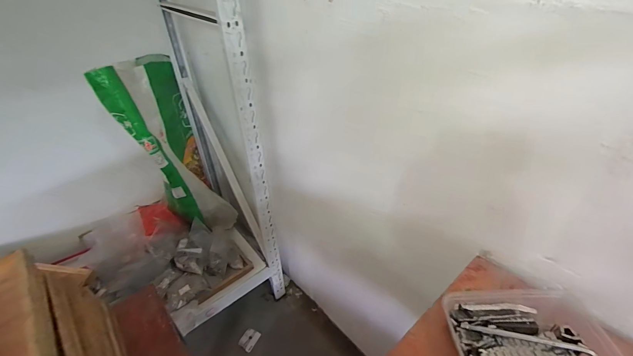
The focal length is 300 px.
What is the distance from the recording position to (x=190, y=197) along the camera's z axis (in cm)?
99.3

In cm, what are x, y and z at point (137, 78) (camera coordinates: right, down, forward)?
(-52.0, -28.9, 85.8)

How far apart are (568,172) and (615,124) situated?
7.2cm

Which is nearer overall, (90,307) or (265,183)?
(90,307)

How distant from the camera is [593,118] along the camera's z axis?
31.1cm

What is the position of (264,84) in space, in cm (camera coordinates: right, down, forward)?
(-12.8, -22.9, 72.4)

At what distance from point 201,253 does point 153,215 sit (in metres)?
0.244

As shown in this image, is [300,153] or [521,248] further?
[300,153]

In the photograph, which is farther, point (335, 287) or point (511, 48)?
point (335, 287)

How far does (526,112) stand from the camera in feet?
1.184

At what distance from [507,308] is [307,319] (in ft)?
2.951

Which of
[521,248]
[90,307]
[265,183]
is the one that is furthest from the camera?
[265,183]

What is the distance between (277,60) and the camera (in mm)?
668

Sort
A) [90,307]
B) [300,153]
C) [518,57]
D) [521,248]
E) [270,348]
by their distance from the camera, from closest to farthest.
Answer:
[518,57] → [521,248] → [90,307] → [300,153] → [270,348]

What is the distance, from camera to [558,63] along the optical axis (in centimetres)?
31.6

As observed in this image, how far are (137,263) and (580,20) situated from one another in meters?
1.175

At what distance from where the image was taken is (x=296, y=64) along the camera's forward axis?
637mm

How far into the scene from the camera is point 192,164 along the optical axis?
3.824 ft

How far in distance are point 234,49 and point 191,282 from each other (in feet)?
2.402

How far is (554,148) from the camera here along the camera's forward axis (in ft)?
1.160

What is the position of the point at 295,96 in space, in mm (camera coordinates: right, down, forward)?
(-48, -189, 688)

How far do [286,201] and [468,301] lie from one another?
2.038 ft

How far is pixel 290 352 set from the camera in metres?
1.068
